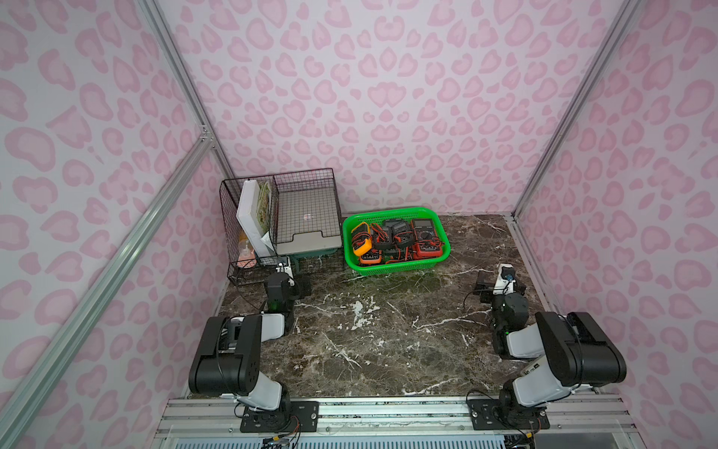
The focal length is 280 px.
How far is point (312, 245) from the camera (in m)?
0.923
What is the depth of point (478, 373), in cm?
82.2
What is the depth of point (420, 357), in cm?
85.4
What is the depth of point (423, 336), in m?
0.890
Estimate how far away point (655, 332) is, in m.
0.685
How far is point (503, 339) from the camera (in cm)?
70.5
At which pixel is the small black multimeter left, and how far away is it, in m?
(383, 233), 0.979 m
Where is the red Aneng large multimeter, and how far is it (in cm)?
(425, 243), 99.4 cm
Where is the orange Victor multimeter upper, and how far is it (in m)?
(373, 257), 0.990 m
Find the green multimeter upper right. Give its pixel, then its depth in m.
(397, 233), 1.003 m
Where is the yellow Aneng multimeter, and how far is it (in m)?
(361, 237), 0.974 m
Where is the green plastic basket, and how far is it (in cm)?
(376, 242), 97.1 cm
